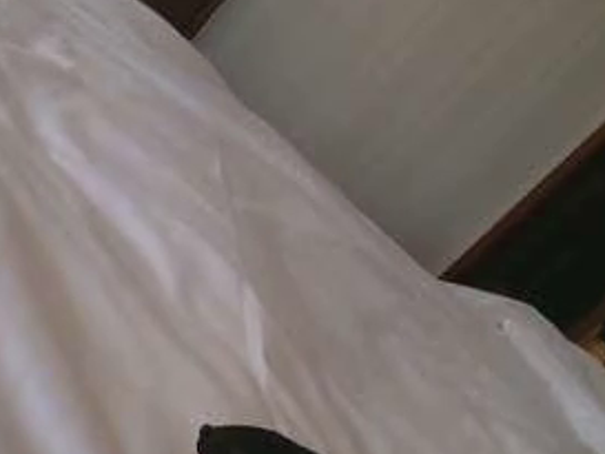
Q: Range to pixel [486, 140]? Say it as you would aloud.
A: three hundred seventy-three centimetres
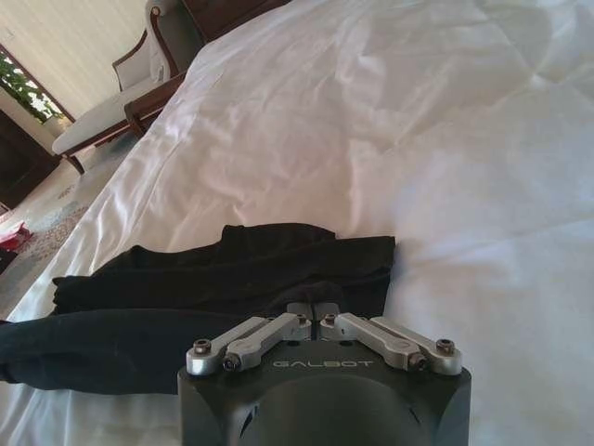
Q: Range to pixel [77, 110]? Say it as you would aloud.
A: four hundred fifteen centimetres
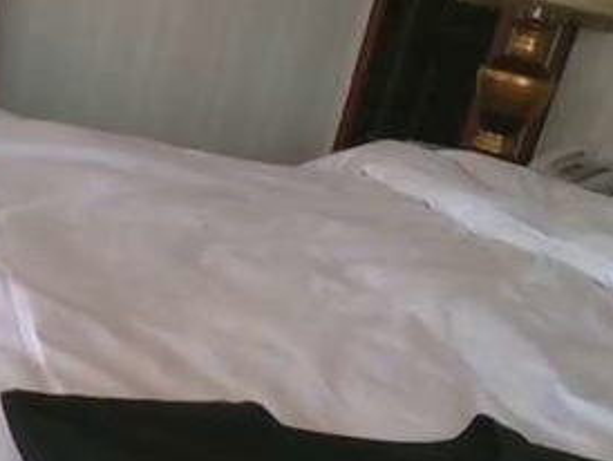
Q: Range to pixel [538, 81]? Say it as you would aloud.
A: two hundred sixty-one centimetres
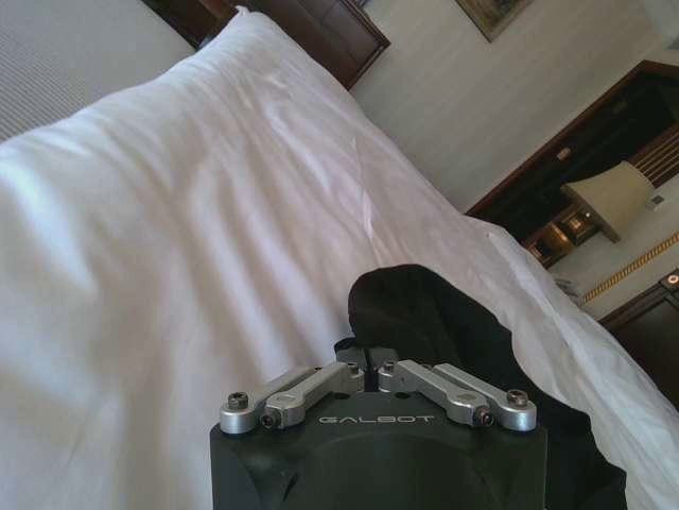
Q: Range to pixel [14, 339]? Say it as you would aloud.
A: fifteen centimetres
